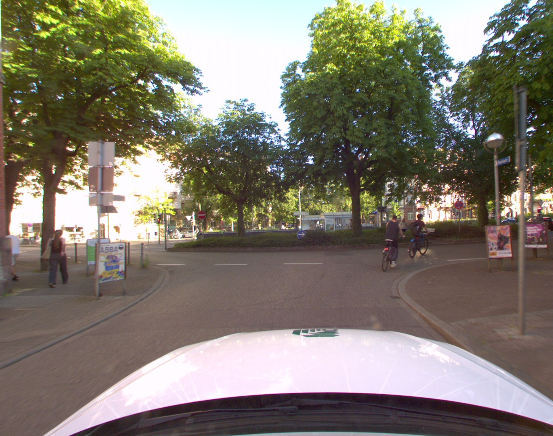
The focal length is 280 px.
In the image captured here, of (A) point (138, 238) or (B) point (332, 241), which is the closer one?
(B) point (332, 241)

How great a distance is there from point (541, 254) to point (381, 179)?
11.8 metres

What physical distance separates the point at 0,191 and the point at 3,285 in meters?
2.22

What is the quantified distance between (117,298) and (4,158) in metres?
4.51

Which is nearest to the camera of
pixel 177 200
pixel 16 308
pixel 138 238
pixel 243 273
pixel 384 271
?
pixel 16 308

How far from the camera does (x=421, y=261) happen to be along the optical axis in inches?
377

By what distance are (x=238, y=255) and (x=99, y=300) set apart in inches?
350

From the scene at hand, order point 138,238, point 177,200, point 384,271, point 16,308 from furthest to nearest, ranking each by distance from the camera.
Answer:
point 177,200 > point 138,238 > point 384,271 > point 16,308

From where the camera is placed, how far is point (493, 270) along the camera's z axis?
6.81 metres

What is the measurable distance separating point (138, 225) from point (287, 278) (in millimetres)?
51881

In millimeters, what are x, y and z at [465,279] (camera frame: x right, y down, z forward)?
(4600, 1464, 6209)

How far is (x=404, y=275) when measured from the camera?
743cm

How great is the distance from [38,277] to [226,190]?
44.4 ft

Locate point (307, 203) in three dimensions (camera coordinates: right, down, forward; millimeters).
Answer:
(6481, -2847, 55701)

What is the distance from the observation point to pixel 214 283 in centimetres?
786

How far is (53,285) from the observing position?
329 inches

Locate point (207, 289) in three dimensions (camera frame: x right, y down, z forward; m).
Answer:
(-1.66, 1.77, 7.20)

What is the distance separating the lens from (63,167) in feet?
40.9

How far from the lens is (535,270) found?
631 centimetres

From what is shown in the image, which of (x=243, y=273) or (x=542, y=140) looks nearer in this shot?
(x=243, y=273)

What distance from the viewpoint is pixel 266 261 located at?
11903mm

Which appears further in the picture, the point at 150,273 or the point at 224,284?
the point at 150,273

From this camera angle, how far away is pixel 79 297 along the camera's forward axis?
23.3 feet
